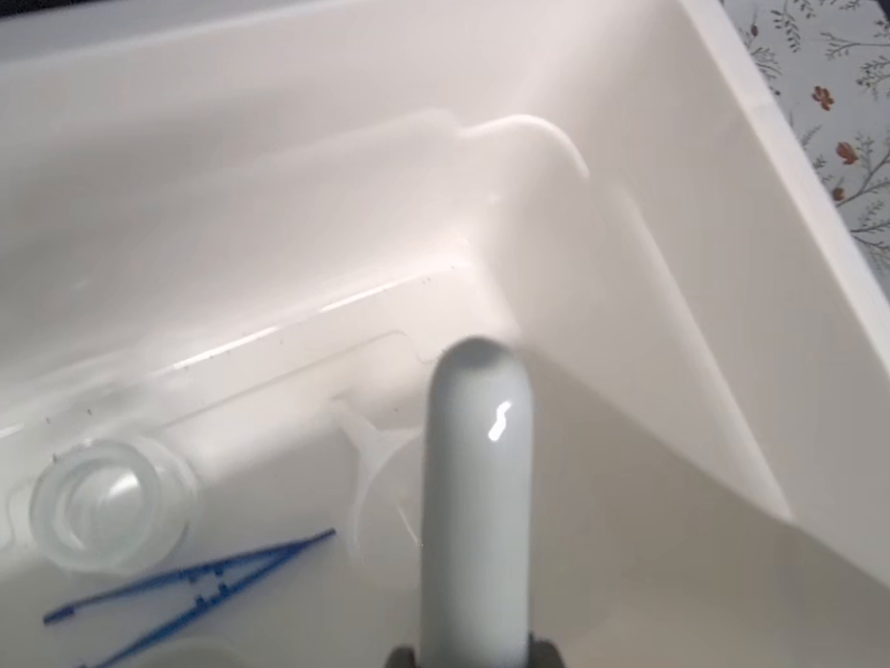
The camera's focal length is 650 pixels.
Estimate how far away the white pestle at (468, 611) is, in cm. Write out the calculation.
True size ≈ 1.3 cm
Edges: (421, 610), (528, 613)
Size in pixels = √((528 - 421)² + (613 - 610)²) = 107 px
Depth = focal length × true size / size in pixels = 650 × 1.3 / 107 = 7.9 cm
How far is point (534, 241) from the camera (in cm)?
28.0
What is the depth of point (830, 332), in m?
0.174
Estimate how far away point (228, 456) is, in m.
0.274
